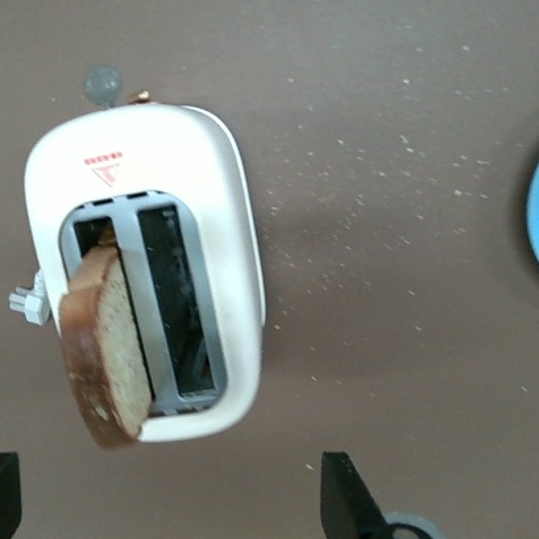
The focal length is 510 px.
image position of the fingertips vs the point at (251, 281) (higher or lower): lower
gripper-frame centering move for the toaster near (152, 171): 21 mm left, 107 mm up
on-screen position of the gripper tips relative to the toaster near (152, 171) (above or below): below
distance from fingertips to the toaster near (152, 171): 181 mm
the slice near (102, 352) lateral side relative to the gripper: left
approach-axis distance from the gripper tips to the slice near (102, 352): 95 mm
